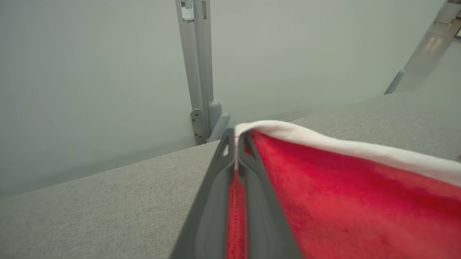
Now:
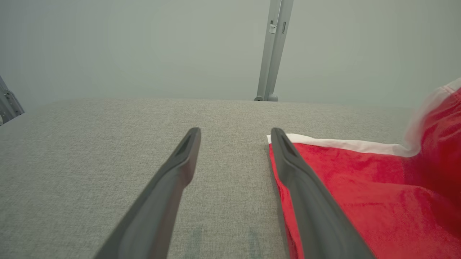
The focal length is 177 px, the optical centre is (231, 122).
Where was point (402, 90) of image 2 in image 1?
[348, 65]
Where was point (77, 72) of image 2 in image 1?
out of view
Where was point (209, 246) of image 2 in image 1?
out of view
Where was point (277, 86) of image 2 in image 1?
[215, 90]
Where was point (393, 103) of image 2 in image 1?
[341, 80]
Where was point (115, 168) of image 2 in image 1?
out of view
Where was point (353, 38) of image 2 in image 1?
[295, 15]
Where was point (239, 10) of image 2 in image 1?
out of view
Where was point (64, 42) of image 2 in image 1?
out of view
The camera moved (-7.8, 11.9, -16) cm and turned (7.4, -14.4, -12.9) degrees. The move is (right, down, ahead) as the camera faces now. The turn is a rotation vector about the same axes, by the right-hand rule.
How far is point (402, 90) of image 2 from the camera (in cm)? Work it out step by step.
Match in image 1: (348, 65)
Lens distortion: too large to triangulate
Depth by eye ≈ 71.3 cm
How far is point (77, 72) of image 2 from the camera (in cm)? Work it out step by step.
Match in image 1: out of view, so can't triangulate
Depth by eye ≈ 61.2 cm
